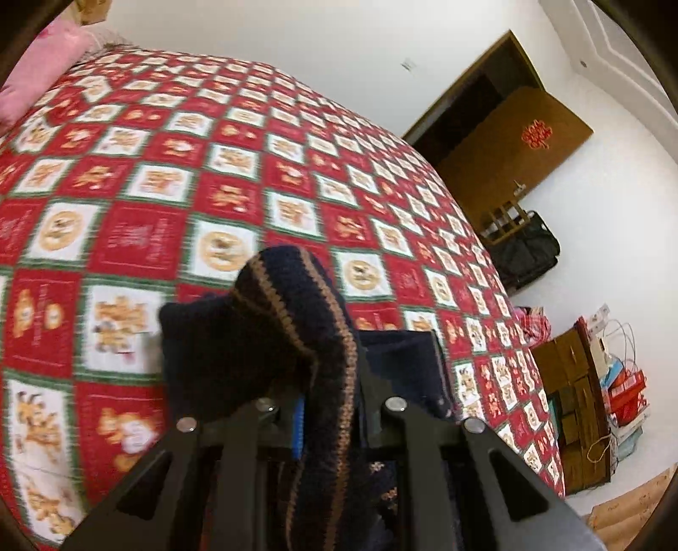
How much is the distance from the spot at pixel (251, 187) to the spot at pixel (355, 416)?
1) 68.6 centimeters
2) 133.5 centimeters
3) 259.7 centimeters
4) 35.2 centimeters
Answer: 4)
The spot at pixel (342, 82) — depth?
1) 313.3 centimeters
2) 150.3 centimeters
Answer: 2)
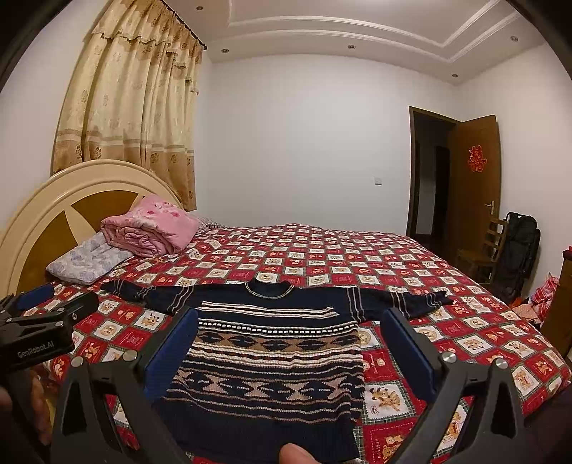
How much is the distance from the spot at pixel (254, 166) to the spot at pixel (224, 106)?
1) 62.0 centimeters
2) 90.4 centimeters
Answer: 2)
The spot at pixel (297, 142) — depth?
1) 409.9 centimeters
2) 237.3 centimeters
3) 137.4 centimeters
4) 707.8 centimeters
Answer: 2)
